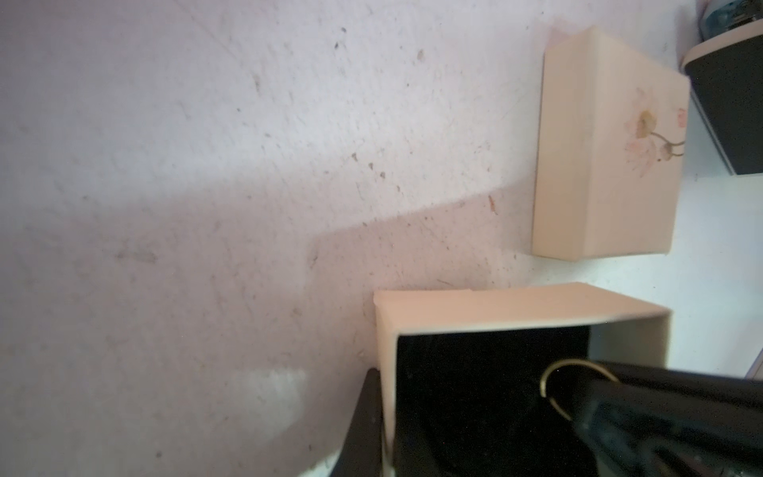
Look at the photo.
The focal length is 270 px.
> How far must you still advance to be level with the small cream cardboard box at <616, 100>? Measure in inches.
2.4in.
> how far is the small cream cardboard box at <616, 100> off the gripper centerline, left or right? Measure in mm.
Right 97mm.
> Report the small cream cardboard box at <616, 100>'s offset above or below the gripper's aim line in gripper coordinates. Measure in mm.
Up 85mm.
